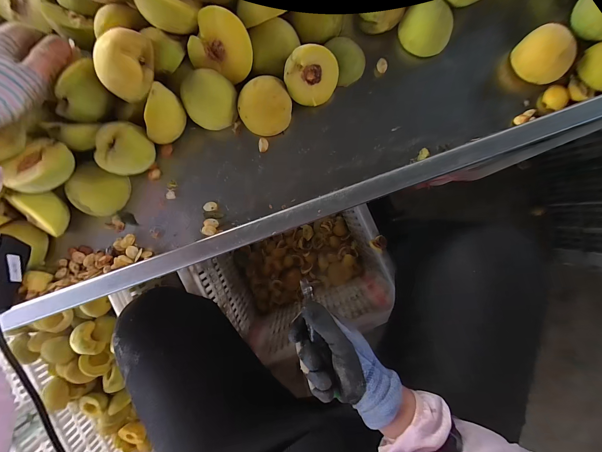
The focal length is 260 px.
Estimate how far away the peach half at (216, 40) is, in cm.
29.6
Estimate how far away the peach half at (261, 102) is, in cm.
30.5
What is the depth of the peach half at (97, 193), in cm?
31.7
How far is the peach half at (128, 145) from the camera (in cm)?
29.4
